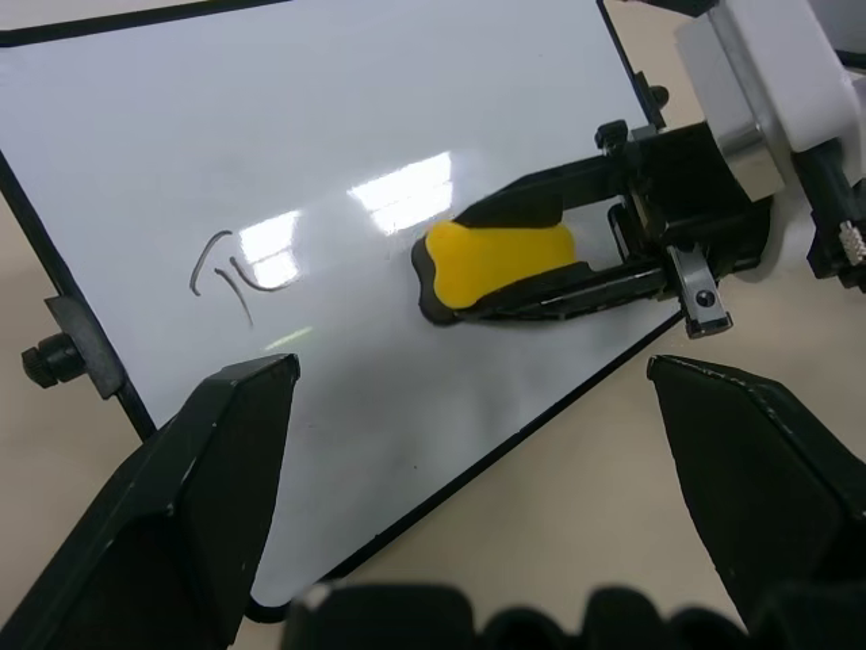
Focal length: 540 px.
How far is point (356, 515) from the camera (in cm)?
18.7
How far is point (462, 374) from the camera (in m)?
0.21
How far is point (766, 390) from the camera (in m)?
0.07
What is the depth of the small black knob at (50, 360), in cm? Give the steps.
Actual size ≈ 1.2 cm
Endpoints: (42, 342), (61, 381)
Size in pixels = √((61 − 42)² + (381 − 342)²) = 43 px
Distance from the camera = focal length × actual size ÷ size in pixels = 540 × 1.2 ÷ 43 = 15.1 cm
